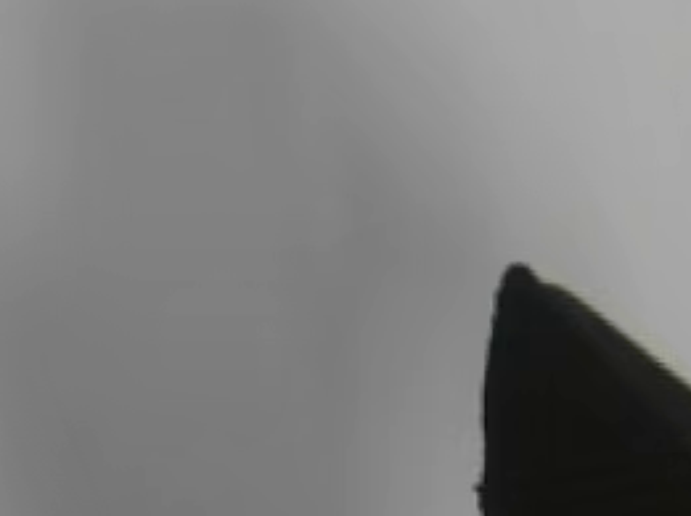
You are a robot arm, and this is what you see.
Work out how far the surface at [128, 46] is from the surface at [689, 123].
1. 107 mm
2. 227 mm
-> 1.
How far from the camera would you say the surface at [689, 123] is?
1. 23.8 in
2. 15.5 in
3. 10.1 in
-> 3.
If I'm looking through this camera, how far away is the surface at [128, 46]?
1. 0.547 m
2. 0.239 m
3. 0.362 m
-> 2.
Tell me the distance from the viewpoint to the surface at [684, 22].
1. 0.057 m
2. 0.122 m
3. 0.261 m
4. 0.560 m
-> 3.
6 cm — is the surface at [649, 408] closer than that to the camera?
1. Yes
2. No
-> 2.
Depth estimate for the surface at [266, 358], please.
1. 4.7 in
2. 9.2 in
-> 2.
